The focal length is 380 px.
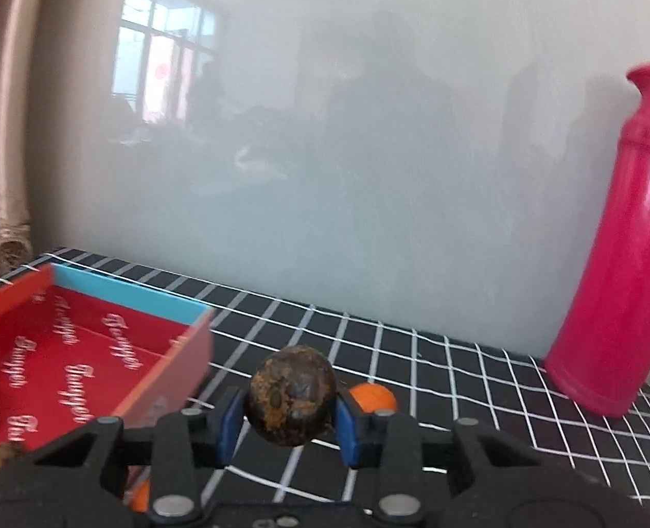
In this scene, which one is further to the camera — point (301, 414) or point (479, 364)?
point (479, 364)

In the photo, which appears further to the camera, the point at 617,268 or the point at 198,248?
the point at 198,248

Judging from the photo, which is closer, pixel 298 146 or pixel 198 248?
pixel 298 146

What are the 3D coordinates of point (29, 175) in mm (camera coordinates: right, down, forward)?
(-477, -163, 481)

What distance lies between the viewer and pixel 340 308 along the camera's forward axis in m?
0.457

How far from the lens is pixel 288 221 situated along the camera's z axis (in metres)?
0.441

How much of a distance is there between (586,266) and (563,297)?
0.063 metres

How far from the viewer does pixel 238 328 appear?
353 mm

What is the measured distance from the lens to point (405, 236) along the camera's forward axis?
423mm

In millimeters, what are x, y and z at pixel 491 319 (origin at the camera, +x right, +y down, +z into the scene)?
(202, 63, 430)

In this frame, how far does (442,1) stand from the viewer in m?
0.339

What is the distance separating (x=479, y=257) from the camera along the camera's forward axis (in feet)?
1.359

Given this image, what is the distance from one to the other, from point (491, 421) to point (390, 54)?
0.374 metres

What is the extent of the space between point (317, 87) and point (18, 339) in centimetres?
38.6

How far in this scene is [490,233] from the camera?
1.328 feet

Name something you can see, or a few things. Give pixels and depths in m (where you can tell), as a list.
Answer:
- dark brown mottled round fruit (291, 402): 0.107 m
- red box (102, 362): 0.256 m
- tall pink thermos (632, 249)

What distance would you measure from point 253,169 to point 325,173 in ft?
0.275

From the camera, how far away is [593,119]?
0.342 m
